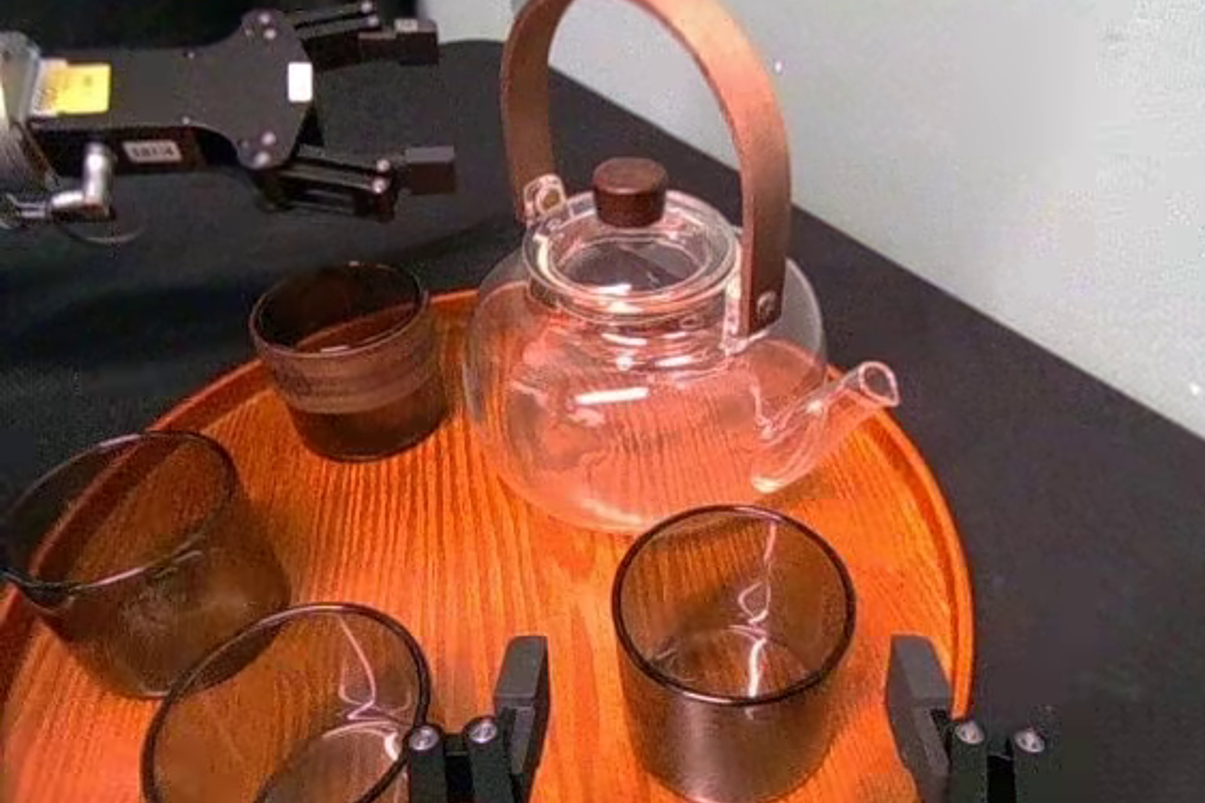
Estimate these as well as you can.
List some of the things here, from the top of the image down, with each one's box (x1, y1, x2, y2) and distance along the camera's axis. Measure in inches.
1. brown glass cup: [250, 263, 447, 460]; 12.5 in
2. brown glass cup: [0, 433, 289, 698]; 11.8 in

